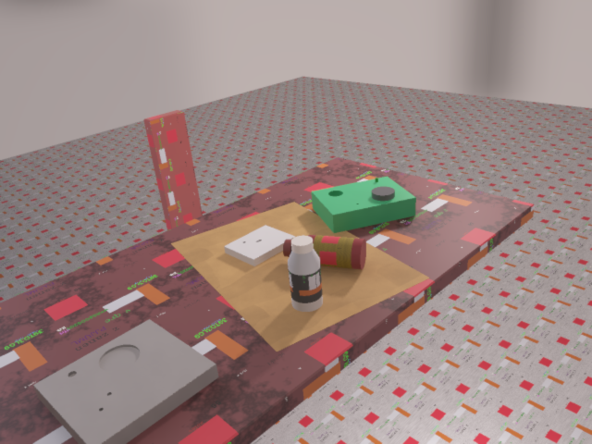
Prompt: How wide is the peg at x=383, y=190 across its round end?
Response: ~44 millimetres

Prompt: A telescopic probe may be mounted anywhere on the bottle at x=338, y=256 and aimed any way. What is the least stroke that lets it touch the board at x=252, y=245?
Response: ~26 millimetres

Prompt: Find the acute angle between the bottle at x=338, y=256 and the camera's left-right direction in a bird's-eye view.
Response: ~18°

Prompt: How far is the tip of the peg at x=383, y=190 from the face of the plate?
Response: ~11 millimetres

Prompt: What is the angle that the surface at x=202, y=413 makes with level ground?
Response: ~0°

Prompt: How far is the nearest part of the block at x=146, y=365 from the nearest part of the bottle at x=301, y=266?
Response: ~161 millimetres

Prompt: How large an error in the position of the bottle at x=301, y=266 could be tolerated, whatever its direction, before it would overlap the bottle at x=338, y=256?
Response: ~64 millimetres

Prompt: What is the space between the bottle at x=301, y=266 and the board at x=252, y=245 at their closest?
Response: ~122 millimetres

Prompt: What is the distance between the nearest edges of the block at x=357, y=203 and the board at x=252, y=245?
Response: ~75 millimetres

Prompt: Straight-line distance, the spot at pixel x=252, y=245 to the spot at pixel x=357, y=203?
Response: ~217 millimetres

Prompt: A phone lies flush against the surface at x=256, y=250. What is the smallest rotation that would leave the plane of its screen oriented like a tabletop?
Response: ~0°

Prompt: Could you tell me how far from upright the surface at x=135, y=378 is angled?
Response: ~90°

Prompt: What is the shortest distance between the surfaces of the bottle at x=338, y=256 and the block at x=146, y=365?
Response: ~242 millimetres

